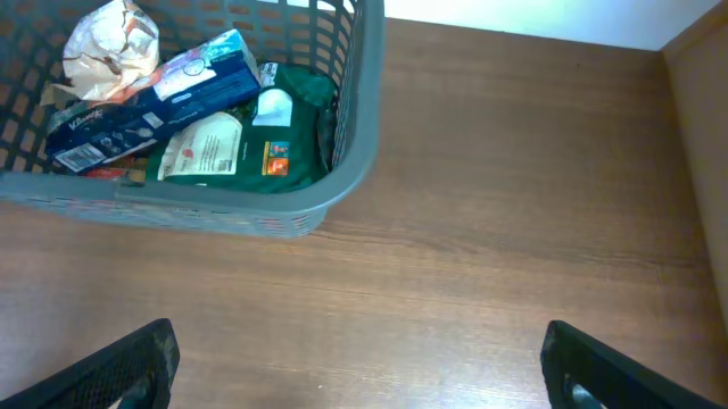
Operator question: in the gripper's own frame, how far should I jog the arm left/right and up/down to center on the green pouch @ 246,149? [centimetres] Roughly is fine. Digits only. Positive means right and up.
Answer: -14, -5
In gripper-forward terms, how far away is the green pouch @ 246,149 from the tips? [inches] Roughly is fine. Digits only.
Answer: 14
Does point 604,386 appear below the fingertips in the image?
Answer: yes
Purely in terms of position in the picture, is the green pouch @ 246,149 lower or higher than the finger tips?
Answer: higher
